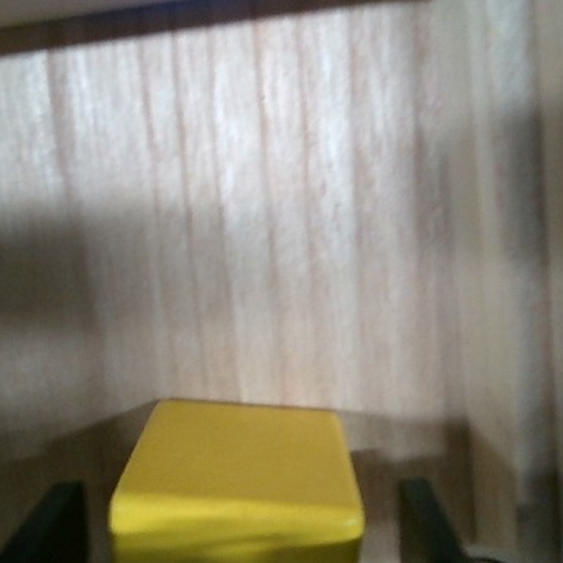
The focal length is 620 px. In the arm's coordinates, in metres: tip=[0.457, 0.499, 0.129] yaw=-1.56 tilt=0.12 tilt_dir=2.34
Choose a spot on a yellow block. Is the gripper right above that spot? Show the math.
Yellow block: pixel (234, 535)
Where the gripper would land: (241, 498)
Gap right in the image ≈ 0.005 m
Gap up in the image ≈ 0.018 m (measured parallel to the ground, though from here the point appears below the landing spot)
Image right, in the arm's axes = (cos(yaw), sin(yaw)) = (cos(-1.56), sin(-1.56)) = (0.011, -1.000)
Image up, in the arm's axes = (-sin(yaw), cos(yaw)) = (1.000, 0.011)
Move = gap right * image right + gap up * image up = 0.005 * (0.011, -1.000) + 0.018 * (1.000, 0.011) = (0.018, -0.005) m
Target = tip + move = (0.457, 0.499) + (0.018, -0.005) = (0.475, 0.494) m
Distance to move = sqrt(0.018^2 + (-0.005)^2) = 0.019 m
Lined up (within 0.02 m)? 0.019 < 0.02, so yes
